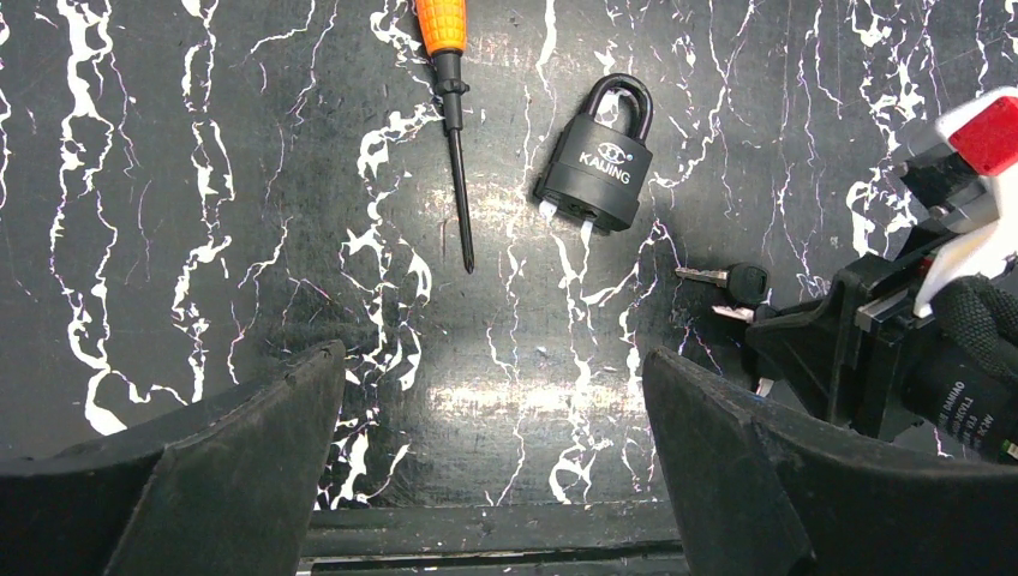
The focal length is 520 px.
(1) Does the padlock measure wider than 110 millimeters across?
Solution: no
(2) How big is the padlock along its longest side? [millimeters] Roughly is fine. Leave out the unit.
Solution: 90
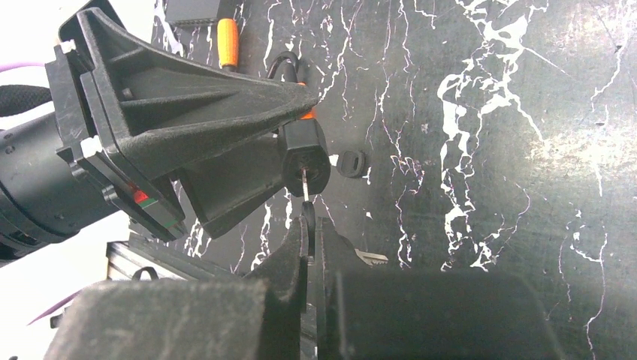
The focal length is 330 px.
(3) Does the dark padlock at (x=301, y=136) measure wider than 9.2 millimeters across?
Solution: yes
